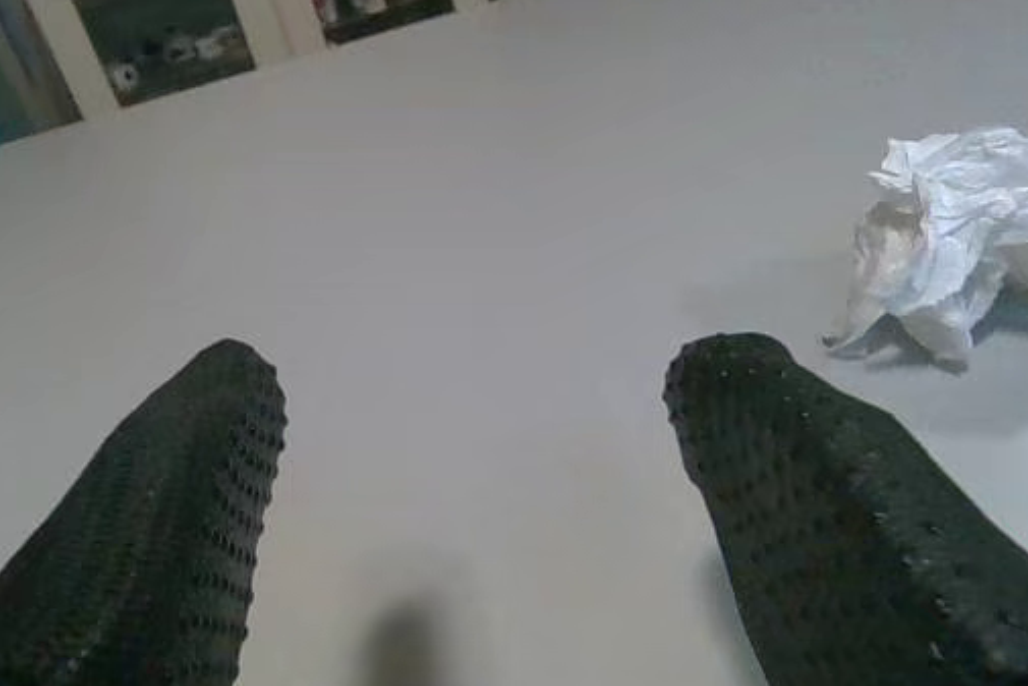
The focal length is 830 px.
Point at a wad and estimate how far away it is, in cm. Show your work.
Pixel: (951, 235)
Opposite edges: (933, 356), (974, 132)
Apparent span = √((974 - 933)² + (356 - 132)²) = 228 px
Real span ≈ 4.7 cm
Distance = focal length × real span / apparent span = 830 × 4.7 / 228 = 17.1 cm
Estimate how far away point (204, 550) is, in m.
0.072
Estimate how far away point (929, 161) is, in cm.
17.1
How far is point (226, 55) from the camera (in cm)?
116.3
